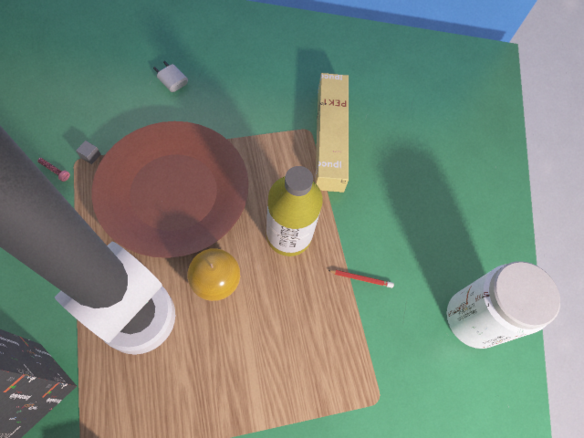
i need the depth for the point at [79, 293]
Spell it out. thirty-nine centimetres
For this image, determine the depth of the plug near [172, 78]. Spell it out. seventy-one centimetres
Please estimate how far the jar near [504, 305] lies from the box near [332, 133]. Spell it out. thirty-two centimetres
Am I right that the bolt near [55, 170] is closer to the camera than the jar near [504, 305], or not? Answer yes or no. no
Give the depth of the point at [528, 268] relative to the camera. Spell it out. fifty centimetres
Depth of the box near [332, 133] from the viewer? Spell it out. sixty-seven centimetres
